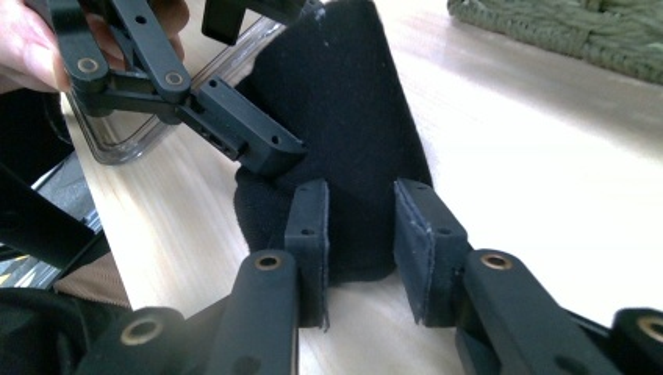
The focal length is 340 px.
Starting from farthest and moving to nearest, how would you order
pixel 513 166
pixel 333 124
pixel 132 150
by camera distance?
pixel 132 150 → pixel 513 166 → pixel 333 124

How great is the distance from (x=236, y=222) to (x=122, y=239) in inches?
2.72

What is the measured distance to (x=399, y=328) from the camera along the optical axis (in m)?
0.108

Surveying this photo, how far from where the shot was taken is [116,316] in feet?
0.818

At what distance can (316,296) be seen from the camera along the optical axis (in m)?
0.074

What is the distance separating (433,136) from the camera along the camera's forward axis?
135 mm

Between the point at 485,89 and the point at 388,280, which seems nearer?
the point at 388,280

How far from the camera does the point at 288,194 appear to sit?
0.105 m

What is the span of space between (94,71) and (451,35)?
143 mm

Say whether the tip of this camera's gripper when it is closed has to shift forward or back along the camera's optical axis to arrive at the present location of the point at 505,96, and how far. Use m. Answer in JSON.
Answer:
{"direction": "forward", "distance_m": 0.020}

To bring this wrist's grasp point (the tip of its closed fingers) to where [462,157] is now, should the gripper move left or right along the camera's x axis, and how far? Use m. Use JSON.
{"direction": "right", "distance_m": 0.041}

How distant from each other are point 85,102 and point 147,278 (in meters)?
0.087

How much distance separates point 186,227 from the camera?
0.530 ft

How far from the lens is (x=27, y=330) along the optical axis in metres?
0.226

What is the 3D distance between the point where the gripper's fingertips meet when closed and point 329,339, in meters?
0.044

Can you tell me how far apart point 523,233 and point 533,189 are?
0.053 feet

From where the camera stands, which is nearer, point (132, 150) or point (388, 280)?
point (388, 280)

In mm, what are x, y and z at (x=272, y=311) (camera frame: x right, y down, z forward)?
(-10, 21, 57)

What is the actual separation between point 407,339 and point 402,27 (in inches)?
5.72

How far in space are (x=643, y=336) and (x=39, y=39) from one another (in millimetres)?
184

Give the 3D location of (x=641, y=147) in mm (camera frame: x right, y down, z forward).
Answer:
(98, -13, 106)

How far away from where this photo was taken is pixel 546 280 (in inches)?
3.92

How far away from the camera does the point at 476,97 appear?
136 millimetres

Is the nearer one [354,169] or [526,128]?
[354,169]

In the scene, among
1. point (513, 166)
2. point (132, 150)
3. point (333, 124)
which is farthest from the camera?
point (132, 150)

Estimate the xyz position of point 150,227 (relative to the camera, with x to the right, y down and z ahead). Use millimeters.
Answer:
(-90, 20, 170)

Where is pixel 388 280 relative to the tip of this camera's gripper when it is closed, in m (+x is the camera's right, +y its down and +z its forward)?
(0.010, 0.023, 0.000)
